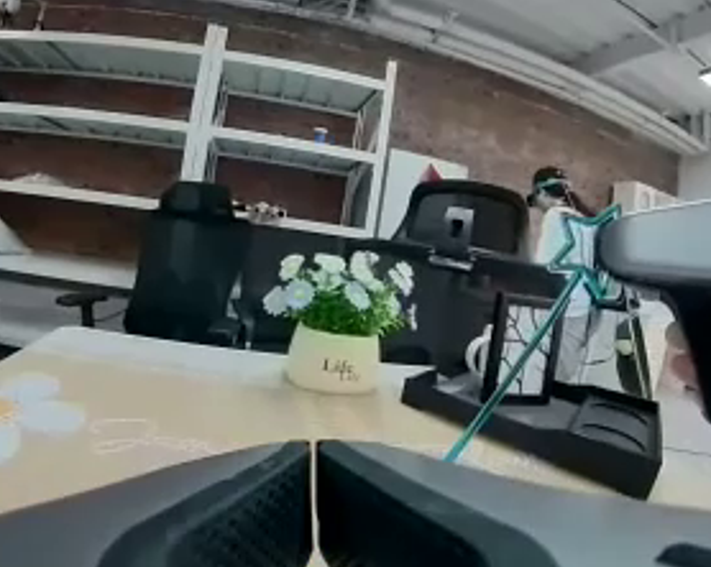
How far is the surface at column 103, row 146 to the surface at column 93, row 95?
A. 0.37 meters B. 1.07 meters C. 0.63 meters D. 0.22 meters
A
which is nearer, the surface at column 93, row 95 or the surface at column 530, row 75
A. the surface at column 93, row 95 B. the surface at column 530, row 75
A
What's the distance from my viewpoint to the surface at column 226, row 261?
A. 1.52 meters B. 0.90 meters C. 2.56 meters D. 4.32 meters
A
Determine whether the surface at column 103, row 146 is located at a distance greater than 5 meters from the camera.
A. Yes B. No
B
